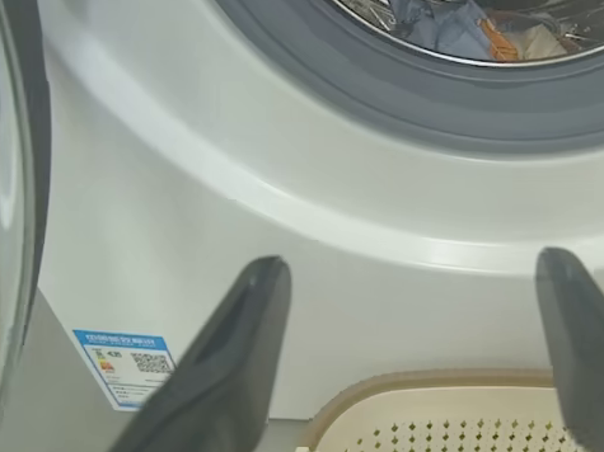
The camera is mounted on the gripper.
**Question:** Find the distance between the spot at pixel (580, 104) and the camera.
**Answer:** approx. 29.5 cm

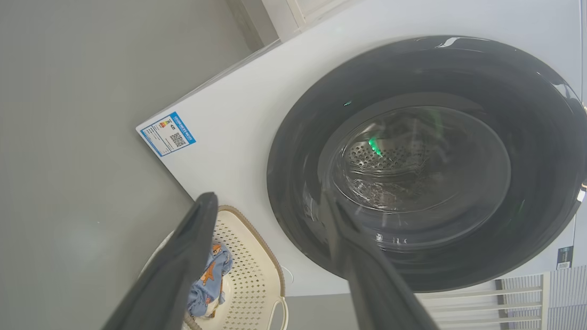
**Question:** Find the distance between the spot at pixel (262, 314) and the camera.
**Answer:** approx. 56.6 cm

